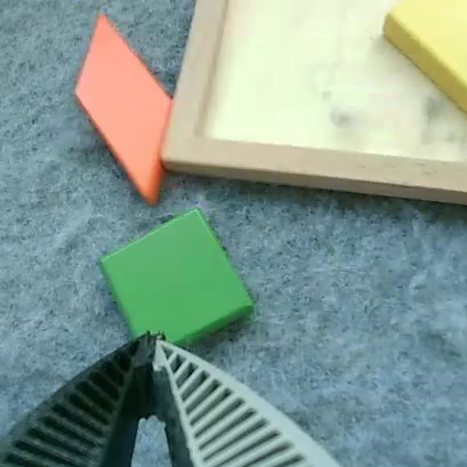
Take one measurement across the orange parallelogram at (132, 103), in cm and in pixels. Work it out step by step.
True span: about 2.6 cm
Endpoints: (97, 128), (162, 84)
Span in the image = sqrt((162 - 97)^2 + (128 - 84)^2) = 78 px
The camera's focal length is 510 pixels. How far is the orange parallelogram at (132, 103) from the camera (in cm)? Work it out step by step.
Depth = focal length * true span / span in the image = 510 * 2.6 / 78 = 17.0 cm
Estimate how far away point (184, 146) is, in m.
0.163
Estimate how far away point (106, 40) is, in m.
0.180
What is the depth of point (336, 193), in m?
0.160
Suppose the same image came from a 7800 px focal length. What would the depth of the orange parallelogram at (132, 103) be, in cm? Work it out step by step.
Depth = focal length * true span / span in the image = 7800 * 2.6 / 78 = 260.0 cm
